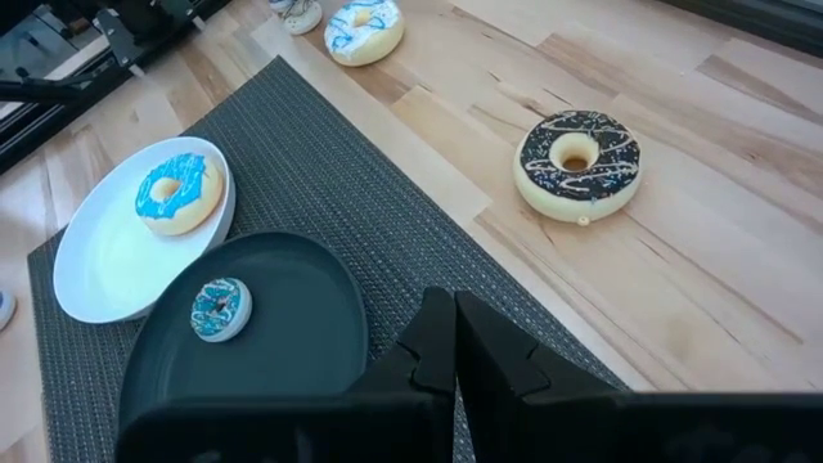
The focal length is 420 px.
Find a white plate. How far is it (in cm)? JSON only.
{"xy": [118, 263], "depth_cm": 39.8}
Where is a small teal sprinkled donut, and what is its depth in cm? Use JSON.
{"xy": [221, 308], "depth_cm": 31.8}
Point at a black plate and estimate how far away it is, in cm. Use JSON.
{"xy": [296, 354], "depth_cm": 29.3}
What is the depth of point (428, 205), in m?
0.327
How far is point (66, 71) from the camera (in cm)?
62.0
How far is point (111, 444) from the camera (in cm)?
31.5
